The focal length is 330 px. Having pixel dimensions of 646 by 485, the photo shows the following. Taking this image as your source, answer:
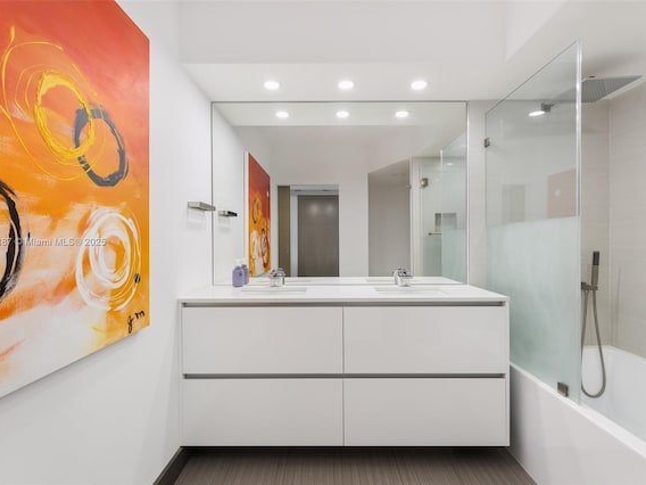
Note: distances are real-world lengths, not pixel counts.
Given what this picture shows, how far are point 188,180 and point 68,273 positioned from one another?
953 millimetres

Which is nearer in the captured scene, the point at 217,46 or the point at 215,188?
the point at 217,46

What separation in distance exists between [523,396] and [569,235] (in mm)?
880

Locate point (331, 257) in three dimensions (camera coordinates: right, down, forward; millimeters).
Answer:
(58, 104, 2236)

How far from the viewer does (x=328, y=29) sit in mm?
1684

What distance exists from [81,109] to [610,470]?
2.23m

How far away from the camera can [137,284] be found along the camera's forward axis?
1315 mm

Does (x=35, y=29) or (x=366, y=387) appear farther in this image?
(x=366, y=387)

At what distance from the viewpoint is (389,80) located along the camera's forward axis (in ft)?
6.12

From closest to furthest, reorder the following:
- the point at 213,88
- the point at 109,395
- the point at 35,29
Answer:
the point at 35,29 → the point at 109,395 → the point at 213,88

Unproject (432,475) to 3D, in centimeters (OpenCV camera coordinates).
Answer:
(56, 119, 168)

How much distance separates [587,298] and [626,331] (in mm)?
282

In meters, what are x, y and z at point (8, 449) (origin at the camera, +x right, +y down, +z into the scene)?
(-0.80, 0.52, 0.84)

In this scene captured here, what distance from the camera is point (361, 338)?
1.73m

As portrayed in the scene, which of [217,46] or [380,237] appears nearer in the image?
[217,46]

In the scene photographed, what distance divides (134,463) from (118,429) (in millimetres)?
214

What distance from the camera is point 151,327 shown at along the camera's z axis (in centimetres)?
147

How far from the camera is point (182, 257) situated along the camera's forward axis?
5.83 feet

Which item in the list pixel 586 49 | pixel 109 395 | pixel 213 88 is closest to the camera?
pixel 109 395

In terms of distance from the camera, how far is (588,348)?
2.10 m

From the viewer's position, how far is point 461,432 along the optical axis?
171 centimetres

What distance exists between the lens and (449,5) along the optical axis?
5.52 ft

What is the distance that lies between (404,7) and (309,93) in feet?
2.23
